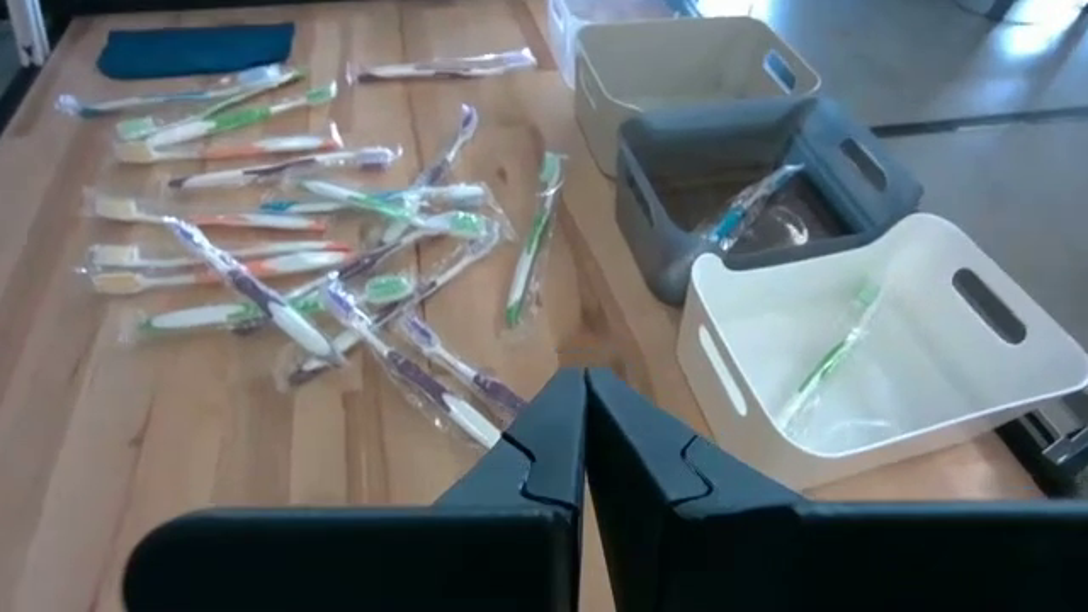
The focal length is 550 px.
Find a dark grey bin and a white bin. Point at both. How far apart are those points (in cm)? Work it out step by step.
Dark grey bin: pixel (701, 152), depth: about 46.1 cm
White bin: pixel (942, 374), depth: about 37.8 cm
Gap across the image: about 22.7 cm
Depth gap = 46.1 - 37.8 = 8.3 cm
Distance = sqrt(gap across the image^2 + depth gap^2) = sqrt(22.7^2 + 8.3^2) = 24.2 cm
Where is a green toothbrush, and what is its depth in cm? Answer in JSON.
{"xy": [553, 160], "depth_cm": 50.6}
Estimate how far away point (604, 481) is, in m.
0.088
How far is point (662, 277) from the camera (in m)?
0.396
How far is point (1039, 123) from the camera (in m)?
2.060
